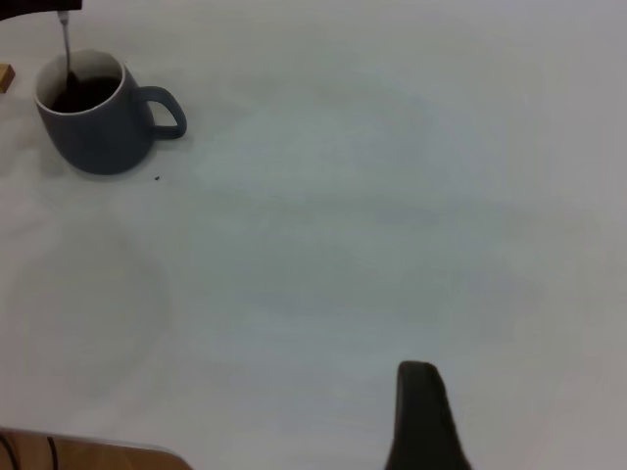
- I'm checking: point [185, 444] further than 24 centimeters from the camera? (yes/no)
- yes
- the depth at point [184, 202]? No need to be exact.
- Somewhere near 57 centimeters.
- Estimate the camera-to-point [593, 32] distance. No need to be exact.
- The camera is 68 centimeters from point [593, 32].
